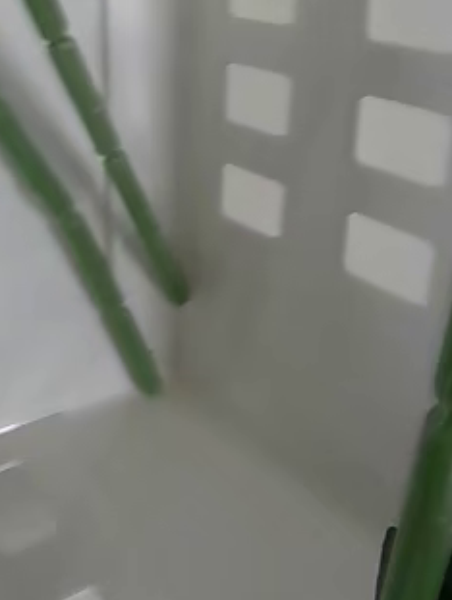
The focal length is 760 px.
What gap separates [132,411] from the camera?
0.700 feet

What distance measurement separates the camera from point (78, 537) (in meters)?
0.179

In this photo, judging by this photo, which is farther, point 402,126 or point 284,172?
point 284,172

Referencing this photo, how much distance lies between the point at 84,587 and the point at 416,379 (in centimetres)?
8.2

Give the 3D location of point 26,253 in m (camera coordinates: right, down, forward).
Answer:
(-0.048, -0.011, 0.179)

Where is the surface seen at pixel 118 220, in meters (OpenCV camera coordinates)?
(-0.027, -0.020, 0.190)

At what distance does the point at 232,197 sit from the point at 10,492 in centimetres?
9.0

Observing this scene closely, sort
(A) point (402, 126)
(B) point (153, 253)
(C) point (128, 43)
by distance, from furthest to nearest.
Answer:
(B) point (153, 253) → (C) point (128, 43) → (A) point (402, 126)

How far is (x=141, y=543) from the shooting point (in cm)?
18.0

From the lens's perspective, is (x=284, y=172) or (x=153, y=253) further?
(x=153, y=253)

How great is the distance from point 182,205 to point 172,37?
4.4cm

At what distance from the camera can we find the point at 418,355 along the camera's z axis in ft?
0.536

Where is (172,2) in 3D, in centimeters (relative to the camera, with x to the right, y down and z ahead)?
(-1.2, -7.0, 17.2)

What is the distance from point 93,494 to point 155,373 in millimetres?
41

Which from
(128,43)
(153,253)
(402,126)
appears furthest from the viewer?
(153,253)

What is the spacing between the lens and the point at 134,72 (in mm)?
174

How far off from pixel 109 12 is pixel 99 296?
0.072m

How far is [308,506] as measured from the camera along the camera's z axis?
19.4 cm

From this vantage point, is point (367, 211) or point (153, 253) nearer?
point (367, 211)

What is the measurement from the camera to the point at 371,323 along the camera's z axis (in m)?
0.169

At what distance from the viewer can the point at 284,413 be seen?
199 millimetres

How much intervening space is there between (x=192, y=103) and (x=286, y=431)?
0.281ft

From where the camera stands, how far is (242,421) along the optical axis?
0.696 ft
